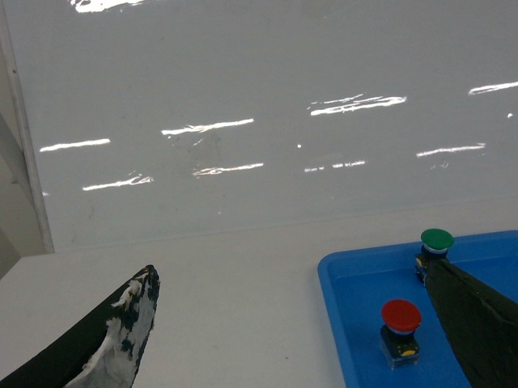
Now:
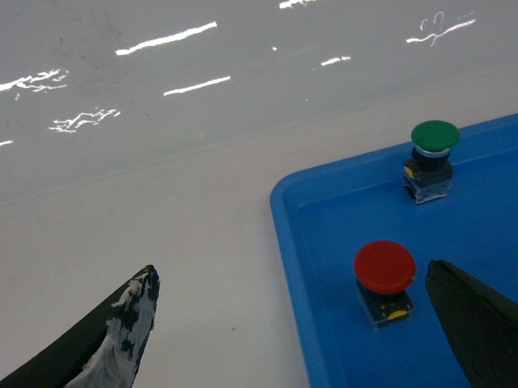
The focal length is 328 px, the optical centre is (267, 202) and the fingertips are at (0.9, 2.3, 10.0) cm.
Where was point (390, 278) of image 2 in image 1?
[404, 321]
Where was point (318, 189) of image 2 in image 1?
[352, 267]
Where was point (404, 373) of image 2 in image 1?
out of view
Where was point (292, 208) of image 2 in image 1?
[333, 278]
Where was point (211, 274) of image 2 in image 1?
[269, 318]
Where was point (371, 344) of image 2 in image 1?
[389, 380]
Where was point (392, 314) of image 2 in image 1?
[405, 352]
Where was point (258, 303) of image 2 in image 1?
[306, 342]
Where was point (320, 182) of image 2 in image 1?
[354, 261]
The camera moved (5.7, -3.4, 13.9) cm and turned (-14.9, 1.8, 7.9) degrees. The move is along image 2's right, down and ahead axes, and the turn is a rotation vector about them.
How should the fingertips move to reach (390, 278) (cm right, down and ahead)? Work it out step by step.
In image 1: (404, 321)
Lens distortion: small
Corrected for the turn = (404, 321) rotated by (14.9, -1.8, -7.9) degrees = (394, 213)
Parallax in y = 213 − 278 = -65 px
Pixels from centre = 213 − 202 = 11 px
Depth = (focal length × move down − pixels from centre × move ahead) / parallax = (328 × (-3.4) − 11 × 13.9) / (-65) = (-1115.2 − 152.9) / (-65) = -1268.1 / (-65) = 19.5 cm
Right of the camera = (x − centre x) × depth / focal length = (390 − 267) × 19.5 / 328 = 7.3 cm
Down from the camera = (y − centre y) × depth / focal length = (278 − 202) × 19.5 / 328 = 4.5 cm
Offset = (right, down, depth) − fingertips = (7.3, 4.5, 19.5) − (0.9, 2.3, 10.0) = (6.4, 2.2, 9.5) cm
Would closing now pinch that exact spot? no
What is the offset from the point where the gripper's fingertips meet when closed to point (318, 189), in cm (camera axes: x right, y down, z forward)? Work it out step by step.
In image 1: (352, 267)
Lens distortion: small
Corrected for the turn = (352, 267) rotated by (14.9, -1.8, -7.9) degrees = (342, 170)
Parallax in x = 342 − 318 = 24 px
Pixels from centre = 342 − 267 = 75 px
Depth = (focal length × move right − pixels from centre × move ahead) / parallax = (328 × 5.7 − 75 × 13.9) / 24 = (1869.6 − 1042.5) / 24 = 827.1 / 24 = 34.5 cm
Right of the camera = (x − centre x) × depth / focal length = (318 − 267) × 34.5 / 328 = 5.4 cm
Down from the camera = (y − centre y) × depth / focal length = (189 − 202) × 34.5 / 328 = -1.4 cm
Offset = (right, down, depth) − fingertips = (5.4, -1.4, 34.5) − (0.9, 2.3, 10.0) = (4.5, -3.7, 24.5) cm
Would closing now pinch that exact spot? no
